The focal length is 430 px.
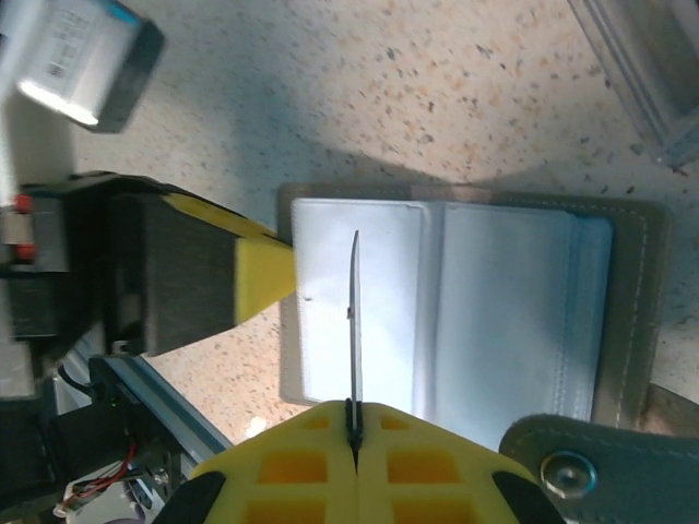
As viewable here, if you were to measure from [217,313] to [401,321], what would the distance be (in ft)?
0.236

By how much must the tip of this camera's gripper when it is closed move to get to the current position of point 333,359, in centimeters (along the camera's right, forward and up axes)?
(-1.0, 10.7, -0.9)

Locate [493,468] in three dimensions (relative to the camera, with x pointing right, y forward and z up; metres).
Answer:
(0.021, 0.062, -0.030)

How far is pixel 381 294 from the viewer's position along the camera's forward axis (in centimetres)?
17.5

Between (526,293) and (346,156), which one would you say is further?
(346,156)

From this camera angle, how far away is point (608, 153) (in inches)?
4.96

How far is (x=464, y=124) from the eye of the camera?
0.507 feet

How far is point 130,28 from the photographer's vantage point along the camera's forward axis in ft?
0.448

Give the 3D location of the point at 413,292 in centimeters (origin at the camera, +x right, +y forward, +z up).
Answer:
(2.4, 16.8, -1.0)

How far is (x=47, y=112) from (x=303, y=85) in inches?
4.21

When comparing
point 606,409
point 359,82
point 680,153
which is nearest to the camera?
point 680,153

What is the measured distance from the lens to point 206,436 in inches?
13.38

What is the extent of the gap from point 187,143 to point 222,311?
170 mm

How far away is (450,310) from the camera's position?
0.519ft

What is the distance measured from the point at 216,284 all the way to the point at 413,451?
0.112m

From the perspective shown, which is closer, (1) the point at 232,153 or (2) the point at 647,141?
(2) the point at 647,141

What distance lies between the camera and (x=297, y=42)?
0.204m

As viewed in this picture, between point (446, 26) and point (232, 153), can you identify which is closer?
point (446, 26)

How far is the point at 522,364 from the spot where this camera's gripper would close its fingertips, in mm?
76

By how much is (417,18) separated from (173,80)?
196mm

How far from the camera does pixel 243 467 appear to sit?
0.211ft

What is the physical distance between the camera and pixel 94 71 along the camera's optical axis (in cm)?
13.7

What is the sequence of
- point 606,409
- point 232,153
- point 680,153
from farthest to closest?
point 232,153 > point 606,409 > point 680,153

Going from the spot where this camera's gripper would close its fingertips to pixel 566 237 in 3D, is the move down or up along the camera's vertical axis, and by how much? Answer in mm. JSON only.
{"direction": "up", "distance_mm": 44}

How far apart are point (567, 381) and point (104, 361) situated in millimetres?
475

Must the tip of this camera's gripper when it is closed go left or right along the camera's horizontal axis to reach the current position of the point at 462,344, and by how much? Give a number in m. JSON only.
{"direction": "right", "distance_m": 0.039}

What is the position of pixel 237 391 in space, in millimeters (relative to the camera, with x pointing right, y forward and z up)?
(-78, 292, -86)
